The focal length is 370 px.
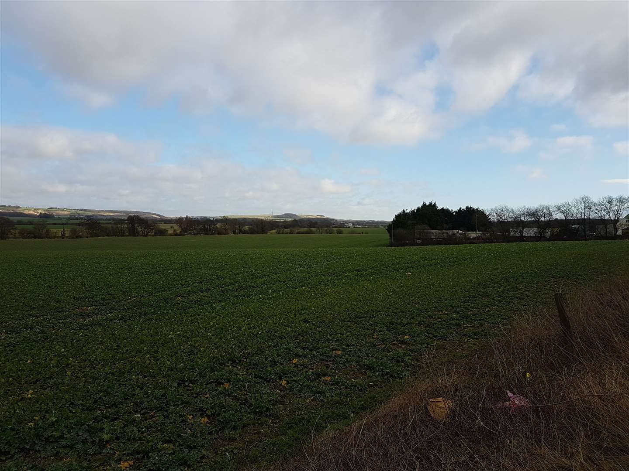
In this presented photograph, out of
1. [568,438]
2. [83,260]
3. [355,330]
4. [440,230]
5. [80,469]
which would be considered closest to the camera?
[568,438]

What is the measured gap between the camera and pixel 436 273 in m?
25.9

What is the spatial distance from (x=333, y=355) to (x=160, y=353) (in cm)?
523

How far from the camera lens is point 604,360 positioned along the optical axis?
6.31m

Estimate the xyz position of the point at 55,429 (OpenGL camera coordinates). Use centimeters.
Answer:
(-485, -363, -699)

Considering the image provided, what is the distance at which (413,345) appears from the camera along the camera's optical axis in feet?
37.9

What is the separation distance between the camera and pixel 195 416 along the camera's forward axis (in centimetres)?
746

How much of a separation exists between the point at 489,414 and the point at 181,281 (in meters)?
22.6

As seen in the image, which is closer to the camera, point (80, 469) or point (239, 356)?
point (80, 469)

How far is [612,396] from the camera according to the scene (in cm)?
467

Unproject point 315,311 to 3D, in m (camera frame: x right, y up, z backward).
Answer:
(0.03, -3.31, -16.31)

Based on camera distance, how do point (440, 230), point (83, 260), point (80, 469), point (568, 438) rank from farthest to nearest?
point (440, 230), point (83, 260), point (80, 469), point (568, 438)

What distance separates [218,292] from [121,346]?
9.12m

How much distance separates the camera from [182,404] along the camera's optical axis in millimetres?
7988

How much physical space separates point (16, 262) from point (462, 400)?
44645 millimetres

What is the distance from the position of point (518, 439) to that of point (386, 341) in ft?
25.0

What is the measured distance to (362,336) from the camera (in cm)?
1262

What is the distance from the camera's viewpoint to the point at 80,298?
20.2 m

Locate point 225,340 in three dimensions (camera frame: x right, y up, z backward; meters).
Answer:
(-2.98, -3.52, -12.52)

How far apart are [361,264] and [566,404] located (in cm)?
2586

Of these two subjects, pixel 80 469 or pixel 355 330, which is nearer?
pixel 80 469

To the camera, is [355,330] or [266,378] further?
[355,330]

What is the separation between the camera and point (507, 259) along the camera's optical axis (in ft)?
98.4
